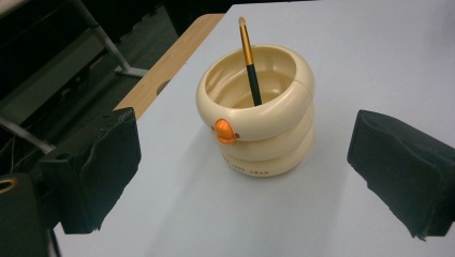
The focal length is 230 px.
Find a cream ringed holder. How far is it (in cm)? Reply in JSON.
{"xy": [257, 117], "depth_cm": 17.3}
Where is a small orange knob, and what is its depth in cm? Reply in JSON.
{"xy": [225, 130], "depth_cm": 18.0}
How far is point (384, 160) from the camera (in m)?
0.076
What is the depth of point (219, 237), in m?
0.220
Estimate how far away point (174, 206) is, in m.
0.253
